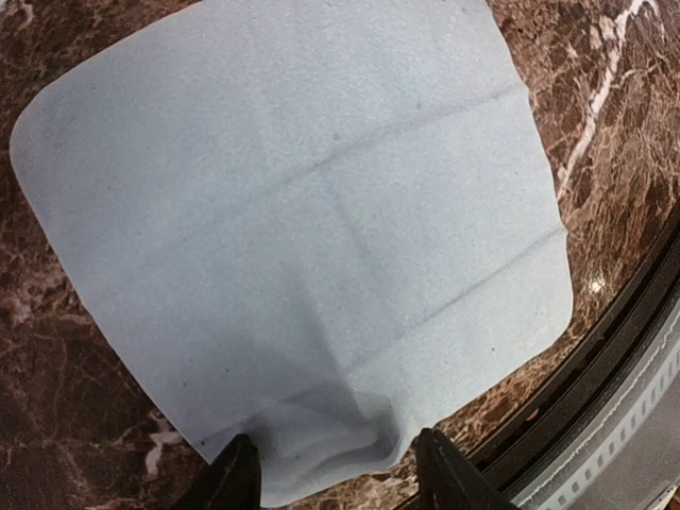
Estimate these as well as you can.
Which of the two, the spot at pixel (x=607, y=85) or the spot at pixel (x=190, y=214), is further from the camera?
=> spot at pixel (x=607, y=85)
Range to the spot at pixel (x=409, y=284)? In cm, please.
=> 9.6
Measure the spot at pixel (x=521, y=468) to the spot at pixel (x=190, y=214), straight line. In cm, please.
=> 16.8
